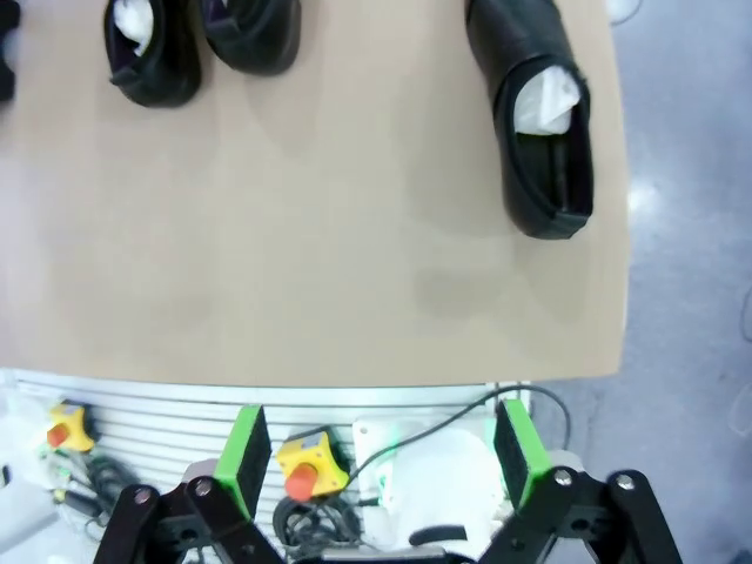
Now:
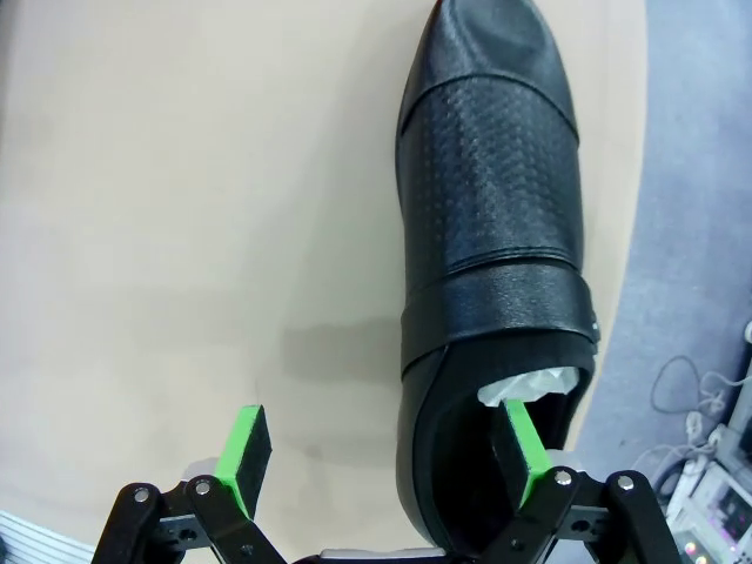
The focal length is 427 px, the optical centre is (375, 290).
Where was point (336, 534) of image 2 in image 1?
[472, 306]
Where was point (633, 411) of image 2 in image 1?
[727, 344]
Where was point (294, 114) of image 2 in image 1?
[409, 28]
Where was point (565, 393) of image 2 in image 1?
[575, 103]
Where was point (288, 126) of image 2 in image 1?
[407, 34]
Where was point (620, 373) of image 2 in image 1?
[708, 304]
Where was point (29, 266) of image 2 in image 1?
[243, 138]
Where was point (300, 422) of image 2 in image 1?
[439, 204]
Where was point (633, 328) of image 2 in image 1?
[711, 258]
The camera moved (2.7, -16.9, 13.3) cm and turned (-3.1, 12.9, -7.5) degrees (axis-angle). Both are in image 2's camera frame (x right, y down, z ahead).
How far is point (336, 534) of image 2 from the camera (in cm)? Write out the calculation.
In image 1: (472, 306)
Lens distortion: too large to triangulate
Estimated depth ~ 26.2 cm
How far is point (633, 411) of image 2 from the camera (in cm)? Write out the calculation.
In image 1: (727, 344)
Lens distortion: too large to triangulate
Estimated depth ~ 132.6 cm
